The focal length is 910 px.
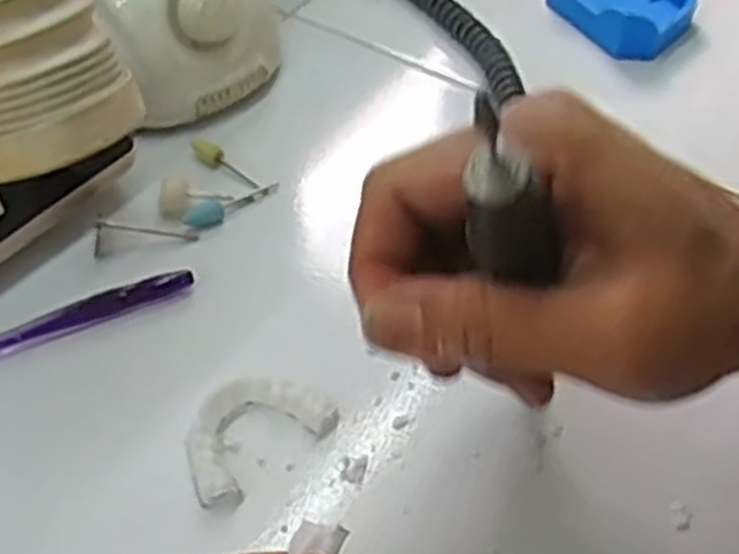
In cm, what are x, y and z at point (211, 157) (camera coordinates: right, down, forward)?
(-7.8, -5.9, 44.7)

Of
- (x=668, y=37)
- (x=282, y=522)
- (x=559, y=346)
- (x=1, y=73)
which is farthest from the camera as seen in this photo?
(x=668, y=37)

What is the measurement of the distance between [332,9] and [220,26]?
11.1 cm

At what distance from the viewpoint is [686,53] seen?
0.510 metres

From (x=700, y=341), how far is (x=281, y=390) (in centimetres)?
16.3

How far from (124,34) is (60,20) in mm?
166

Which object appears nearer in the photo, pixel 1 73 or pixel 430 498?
pixel 1 73

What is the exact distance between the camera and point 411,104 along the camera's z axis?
0.496 m

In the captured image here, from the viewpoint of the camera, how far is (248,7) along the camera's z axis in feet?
1.507

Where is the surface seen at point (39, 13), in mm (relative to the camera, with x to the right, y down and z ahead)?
(-99, -80, 269)

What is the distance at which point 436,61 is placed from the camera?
512mm

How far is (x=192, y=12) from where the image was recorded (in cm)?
43.9

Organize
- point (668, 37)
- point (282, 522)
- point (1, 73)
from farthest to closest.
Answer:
point (668, 37), point (282, 522), point (1, 73)

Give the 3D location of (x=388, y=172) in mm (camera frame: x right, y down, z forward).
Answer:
(5, -29, 258)

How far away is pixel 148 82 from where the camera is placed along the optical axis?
1.453 feet

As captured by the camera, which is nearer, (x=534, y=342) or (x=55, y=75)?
(x=534, y=342)

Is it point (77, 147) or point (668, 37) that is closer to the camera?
point (77, 147)

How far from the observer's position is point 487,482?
13.46 inches

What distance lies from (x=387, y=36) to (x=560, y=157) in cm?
30.1

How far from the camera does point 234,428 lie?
35.0 cm

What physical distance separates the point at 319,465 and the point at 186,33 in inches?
8.95

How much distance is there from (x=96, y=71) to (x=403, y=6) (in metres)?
0.293

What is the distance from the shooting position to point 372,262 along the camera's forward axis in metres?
0.260
